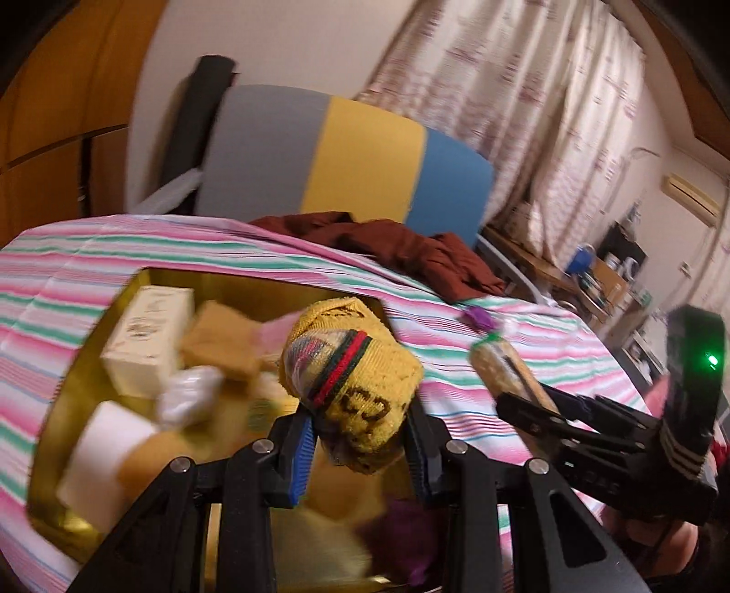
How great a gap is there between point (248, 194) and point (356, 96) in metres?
0.628

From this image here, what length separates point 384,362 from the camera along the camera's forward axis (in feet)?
0.322

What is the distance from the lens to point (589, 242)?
1.656 m

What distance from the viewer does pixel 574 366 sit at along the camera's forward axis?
485 mm

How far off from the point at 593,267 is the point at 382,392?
264.1 centimetres

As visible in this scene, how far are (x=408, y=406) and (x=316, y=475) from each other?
5.24 inches

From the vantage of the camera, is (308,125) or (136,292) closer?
(136,292)

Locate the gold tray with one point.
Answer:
(73, 378)

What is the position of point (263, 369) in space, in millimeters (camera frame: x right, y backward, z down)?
(-83, -230, 44)

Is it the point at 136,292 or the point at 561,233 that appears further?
the point at 561,233

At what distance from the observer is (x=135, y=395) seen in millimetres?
170

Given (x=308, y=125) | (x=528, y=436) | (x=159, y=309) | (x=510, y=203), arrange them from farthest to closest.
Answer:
1. (x=510, y=203)
2. (x=308, y=125)
3. (x=159, y=309)
4. (x=528, y=436)

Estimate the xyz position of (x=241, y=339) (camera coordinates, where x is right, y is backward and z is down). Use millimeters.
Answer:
(-102, -228, 18)

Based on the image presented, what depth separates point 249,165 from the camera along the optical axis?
782 millimetres

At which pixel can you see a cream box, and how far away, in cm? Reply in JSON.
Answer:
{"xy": [146, 337], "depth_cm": 16.9}

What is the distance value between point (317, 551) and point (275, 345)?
0.169m

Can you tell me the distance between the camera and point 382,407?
9.0 cm

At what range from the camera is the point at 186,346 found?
201 millimetres

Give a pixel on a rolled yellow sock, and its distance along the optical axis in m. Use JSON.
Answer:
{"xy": [365, 387], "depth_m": 0.091}

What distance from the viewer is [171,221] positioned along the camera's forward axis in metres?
0.404
